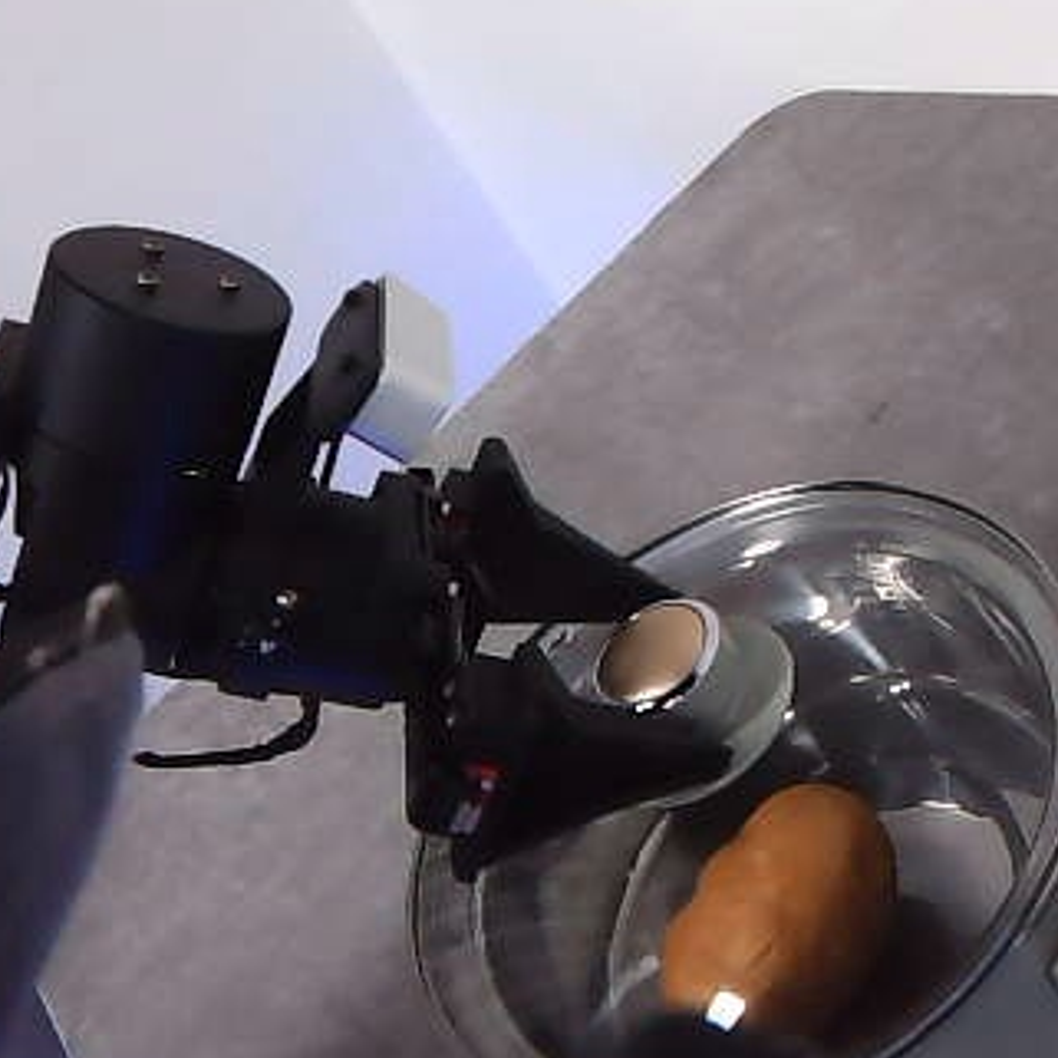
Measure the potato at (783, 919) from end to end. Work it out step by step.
Physical span: about 7.3 cm
Endpoints: (741, 997), (853, 796)
Span in the image = sqrt((853 - 741)^2 + (997 - 796)^2) = 230 px
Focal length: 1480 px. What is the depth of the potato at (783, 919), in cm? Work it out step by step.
Distance = focal length * physical span / span in the image = 1480 * 7.3 / 230 = 47.0 cm
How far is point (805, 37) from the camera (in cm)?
111.2
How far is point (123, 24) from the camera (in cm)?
148.8
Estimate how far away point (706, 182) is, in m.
1.108
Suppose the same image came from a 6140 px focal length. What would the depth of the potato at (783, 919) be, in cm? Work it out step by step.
Distance = focal length * physical span / span in the image = 6140 * 7.3 / 230 = 194.9 cm
